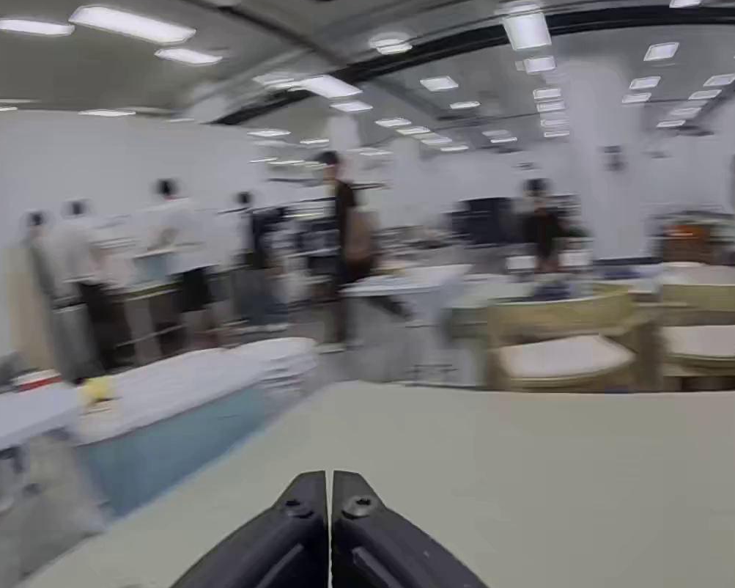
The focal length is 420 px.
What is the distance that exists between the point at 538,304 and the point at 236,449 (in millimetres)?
1038

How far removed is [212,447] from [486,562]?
2.215 ft

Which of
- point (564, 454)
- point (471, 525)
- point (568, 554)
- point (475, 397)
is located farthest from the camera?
point (475, 397)

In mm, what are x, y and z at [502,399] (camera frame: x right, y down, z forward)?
(383, 294, 1116)

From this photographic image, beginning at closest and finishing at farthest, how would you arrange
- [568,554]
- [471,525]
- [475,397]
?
[568,554] < [471,525] < [475,397]

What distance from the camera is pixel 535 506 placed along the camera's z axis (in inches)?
25.63

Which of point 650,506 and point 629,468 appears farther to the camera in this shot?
point 629,468

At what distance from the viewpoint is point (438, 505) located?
2.329 ft

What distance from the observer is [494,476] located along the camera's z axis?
0.768 metres

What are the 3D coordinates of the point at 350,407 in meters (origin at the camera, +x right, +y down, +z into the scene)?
(-0.047, 0.335, 1.199)

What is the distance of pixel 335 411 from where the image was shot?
3.847ft

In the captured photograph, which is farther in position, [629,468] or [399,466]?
[399,466]

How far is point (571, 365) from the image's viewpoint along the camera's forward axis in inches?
53.44

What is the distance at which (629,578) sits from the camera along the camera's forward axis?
432 millimetres

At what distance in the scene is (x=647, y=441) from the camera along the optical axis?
756 mm

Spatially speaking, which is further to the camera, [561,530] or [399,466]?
[399,466]

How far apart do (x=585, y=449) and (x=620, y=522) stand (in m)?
0.249

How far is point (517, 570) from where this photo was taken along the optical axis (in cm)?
51.2

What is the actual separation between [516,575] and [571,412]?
565mm

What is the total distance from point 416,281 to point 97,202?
4196 millimetres

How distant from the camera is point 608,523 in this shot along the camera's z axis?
557mm

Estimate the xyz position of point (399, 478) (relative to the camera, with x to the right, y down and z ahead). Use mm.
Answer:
(70, 383, 812)

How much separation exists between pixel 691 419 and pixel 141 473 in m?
1.298
